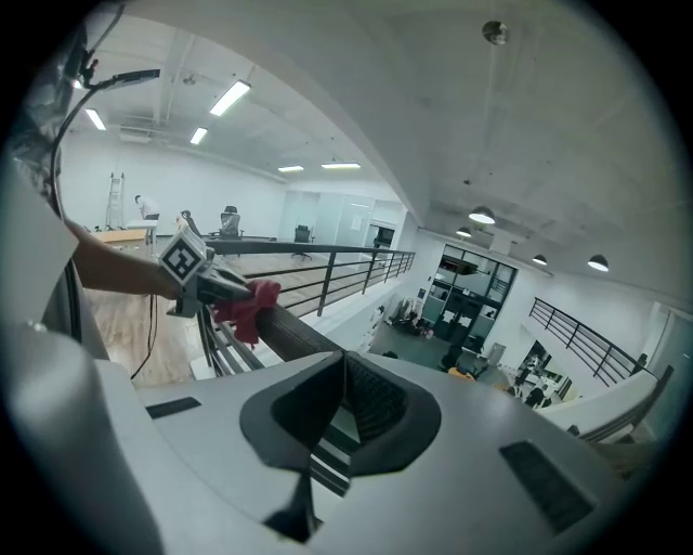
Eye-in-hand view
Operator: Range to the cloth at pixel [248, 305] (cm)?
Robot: 30.3
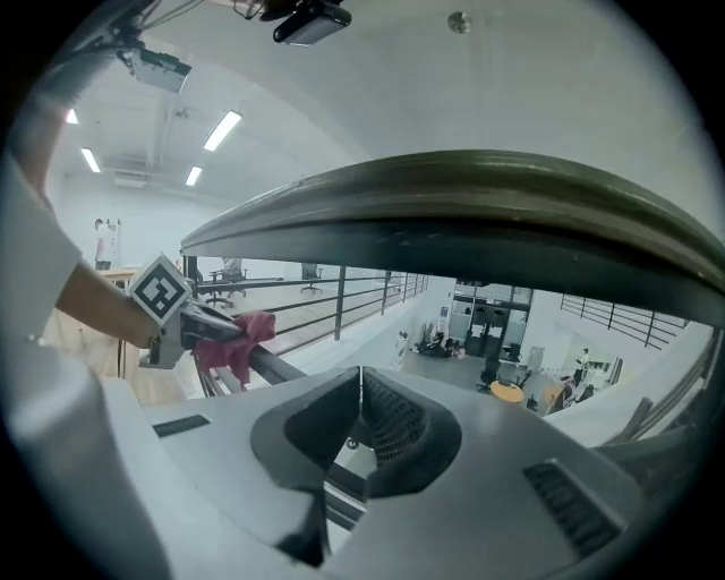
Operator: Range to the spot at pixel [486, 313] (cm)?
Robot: 650.3
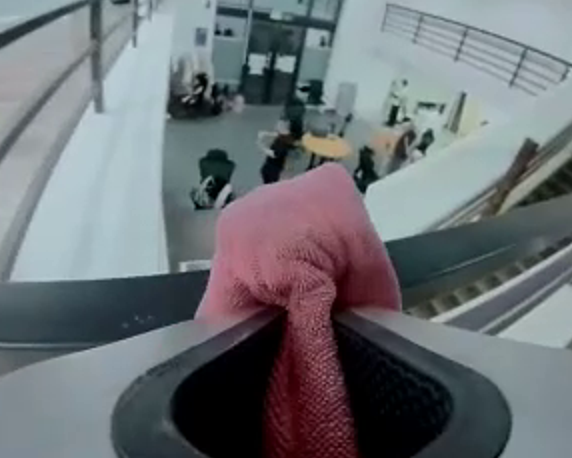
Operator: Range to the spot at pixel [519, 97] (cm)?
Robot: 432.8
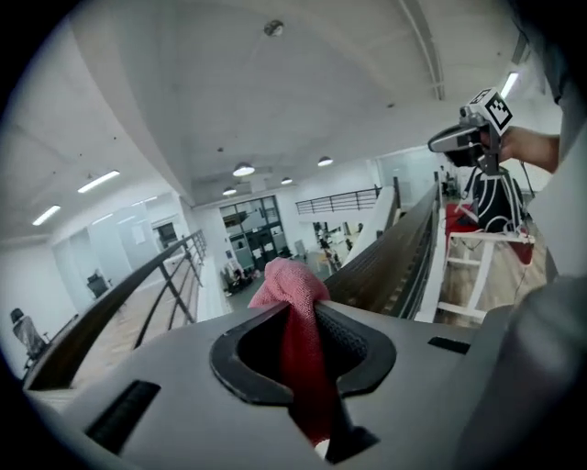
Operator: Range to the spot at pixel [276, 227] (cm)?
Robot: 898.9
